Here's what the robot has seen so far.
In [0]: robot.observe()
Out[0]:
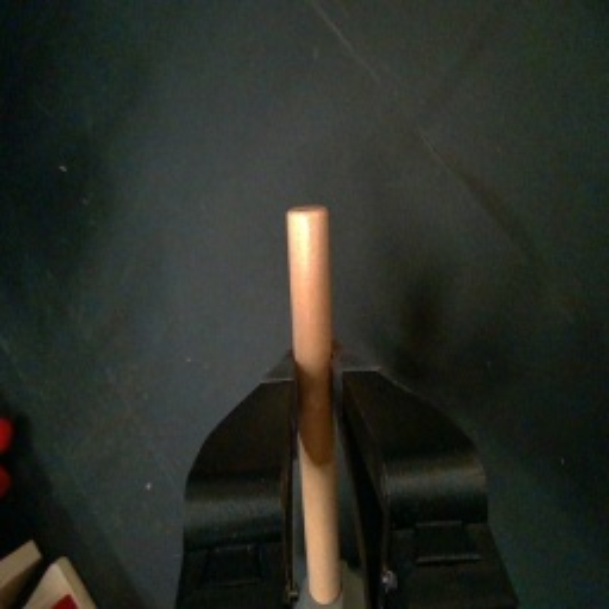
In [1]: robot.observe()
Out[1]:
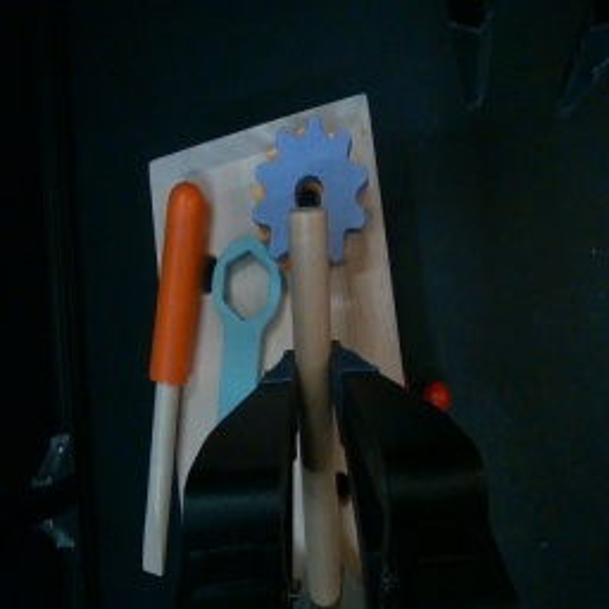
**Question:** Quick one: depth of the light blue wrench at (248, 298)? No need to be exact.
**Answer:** approx. 0.21 m

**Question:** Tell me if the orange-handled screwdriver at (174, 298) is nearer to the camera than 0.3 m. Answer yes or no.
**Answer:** yes

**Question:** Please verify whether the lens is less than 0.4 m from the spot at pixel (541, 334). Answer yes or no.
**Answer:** yes

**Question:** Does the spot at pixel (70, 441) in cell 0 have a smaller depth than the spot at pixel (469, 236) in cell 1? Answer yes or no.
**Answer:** yes

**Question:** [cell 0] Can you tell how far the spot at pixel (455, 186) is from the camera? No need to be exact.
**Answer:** approx. 0.19 m

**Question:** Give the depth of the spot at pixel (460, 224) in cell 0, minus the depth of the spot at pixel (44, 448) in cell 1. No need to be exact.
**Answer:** -0.15 m

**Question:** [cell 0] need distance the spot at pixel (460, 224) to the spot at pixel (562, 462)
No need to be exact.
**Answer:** approx. 0.10 m

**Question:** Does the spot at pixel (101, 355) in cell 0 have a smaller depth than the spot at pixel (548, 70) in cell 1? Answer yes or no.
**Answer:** yes

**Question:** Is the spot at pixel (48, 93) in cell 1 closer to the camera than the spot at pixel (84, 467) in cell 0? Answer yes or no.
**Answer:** no

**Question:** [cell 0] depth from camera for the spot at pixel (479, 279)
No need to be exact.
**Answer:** approx. 0.18 m

